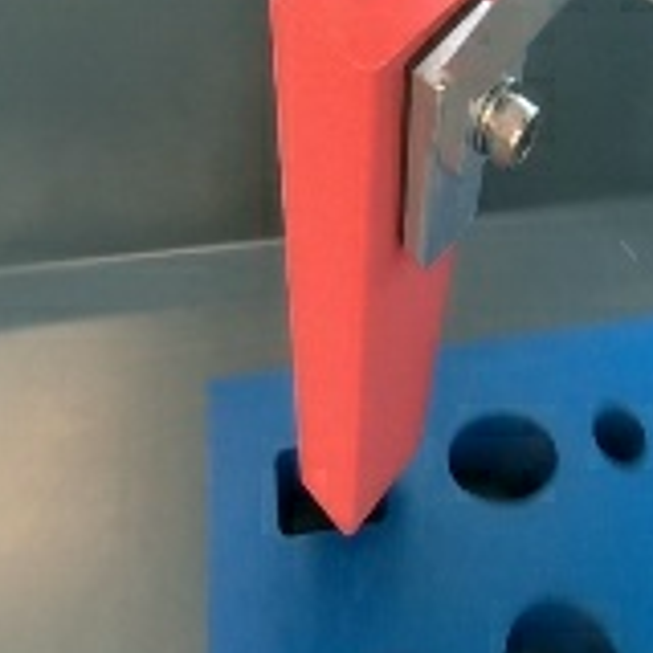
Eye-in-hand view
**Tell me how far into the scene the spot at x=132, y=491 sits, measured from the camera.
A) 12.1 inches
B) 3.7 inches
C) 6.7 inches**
A)

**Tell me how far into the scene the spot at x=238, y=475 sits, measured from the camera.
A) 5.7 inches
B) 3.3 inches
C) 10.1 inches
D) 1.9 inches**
C)

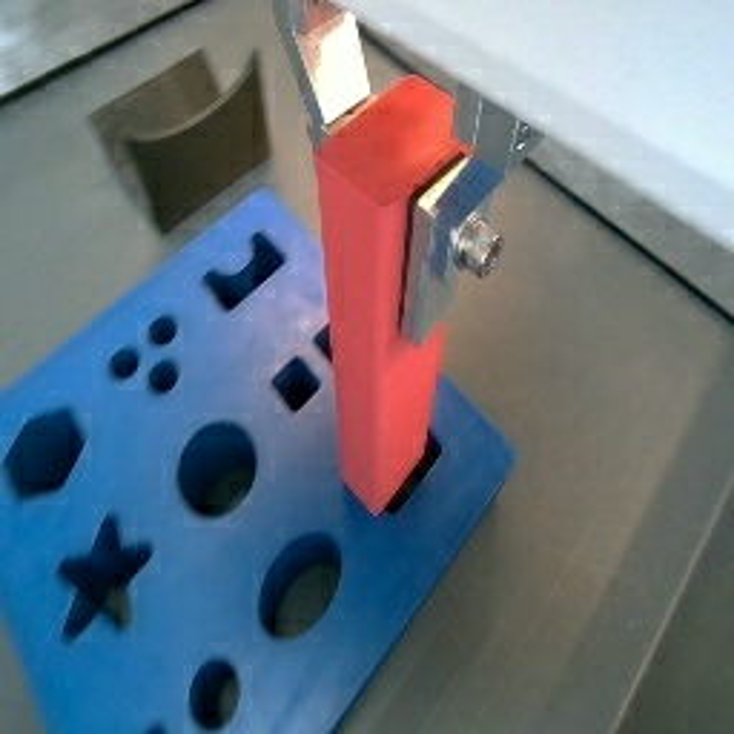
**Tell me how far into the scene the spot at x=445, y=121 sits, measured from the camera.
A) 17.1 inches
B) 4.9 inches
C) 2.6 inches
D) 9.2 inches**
B)

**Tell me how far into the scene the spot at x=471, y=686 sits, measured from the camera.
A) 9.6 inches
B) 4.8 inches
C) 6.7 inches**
A)

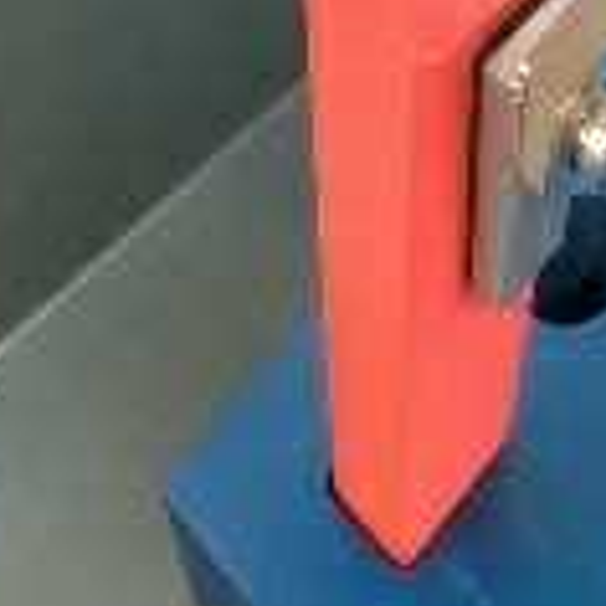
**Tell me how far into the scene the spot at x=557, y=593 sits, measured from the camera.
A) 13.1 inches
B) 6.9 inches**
B)

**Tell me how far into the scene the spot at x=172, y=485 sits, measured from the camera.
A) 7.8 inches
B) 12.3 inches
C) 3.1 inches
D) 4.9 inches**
A)

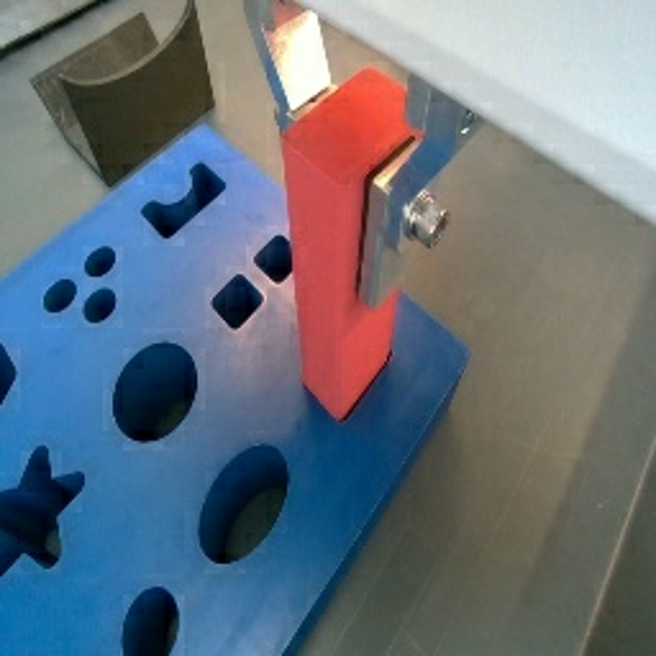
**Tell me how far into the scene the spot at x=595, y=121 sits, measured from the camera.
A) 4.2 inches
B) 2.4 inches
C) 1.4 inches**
B)

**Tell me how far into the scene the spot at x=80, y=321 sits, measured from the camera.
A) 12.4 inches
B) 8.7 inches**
B)

